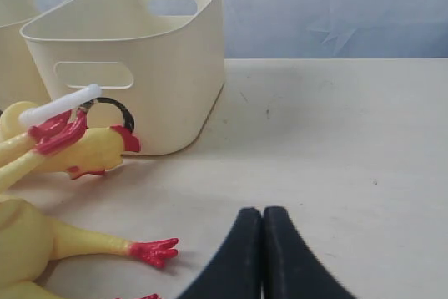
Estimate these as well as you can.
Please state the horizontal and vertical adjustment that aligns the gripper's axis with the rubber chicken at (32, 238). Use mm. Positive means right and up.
-168, -113
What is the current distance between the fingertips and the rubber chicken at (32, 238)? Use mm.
259
